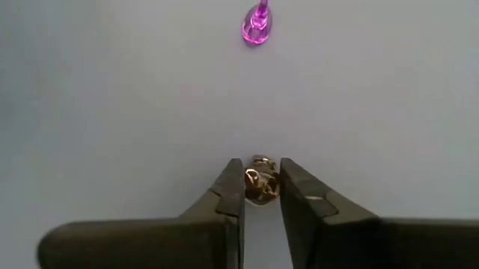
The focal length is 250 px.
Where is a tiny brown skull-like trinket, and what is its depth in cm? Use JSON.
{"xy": [261, 183], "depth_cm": 9.9}
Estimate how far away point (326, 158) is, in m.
0.12
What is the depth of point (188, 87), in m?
0.12
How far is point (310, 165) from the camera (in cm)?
12.1
